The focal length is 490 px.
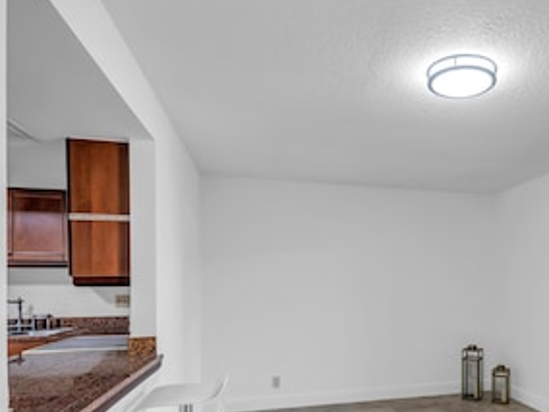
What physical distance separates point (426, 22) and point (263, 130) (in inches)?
71.2

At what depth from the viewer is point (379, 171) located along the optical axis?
4712mm

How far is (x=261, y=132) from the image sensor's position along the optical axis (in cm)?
380

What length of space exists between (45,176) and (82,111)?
1.87 metres

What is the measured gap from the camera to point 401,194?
17.8 feet

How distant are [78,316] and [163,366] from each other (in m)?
1.51

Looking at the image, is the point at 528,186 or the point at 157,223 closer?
the point at 157,223

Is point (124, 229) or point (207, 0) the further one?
point (124, 229)

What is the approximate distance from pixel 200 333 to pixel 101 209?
223 centimetres

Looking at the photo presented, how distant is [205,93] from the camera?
3.17m

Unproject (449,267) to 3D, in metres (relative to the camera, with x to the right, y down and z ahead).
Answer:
(2.04, 0.71, 5.35)

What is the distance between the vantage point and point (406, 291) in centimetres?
529

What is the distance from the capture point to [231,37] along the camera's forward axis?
2.47 m

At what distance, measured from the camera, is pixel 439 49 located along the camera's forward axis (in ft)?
7.53

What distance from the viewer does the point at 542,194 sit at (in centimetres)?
445

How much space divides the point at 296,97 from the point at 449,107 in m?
0.93

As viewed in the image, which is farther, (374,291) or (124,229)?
(374,291)

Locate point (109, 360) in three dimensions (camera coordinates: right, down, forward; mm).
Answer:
(-787, 799, 2668)

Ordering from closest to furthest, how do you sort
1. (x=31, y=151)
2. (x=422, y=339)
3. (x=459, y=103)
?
(x=459, y=103) → (x=31, y=151) → (x=422, y=339)

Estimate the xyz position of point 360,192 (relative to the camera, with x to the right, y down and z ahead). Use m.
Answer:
(0.99, -0.14, 5.40)

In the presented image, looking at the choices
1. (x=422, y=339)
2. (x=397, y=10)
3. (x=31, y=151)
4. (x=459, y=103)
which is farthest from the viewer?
(x=422, y=339)

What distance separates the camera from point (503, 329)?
501cm

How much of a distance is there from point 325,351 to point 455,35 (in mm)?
3756
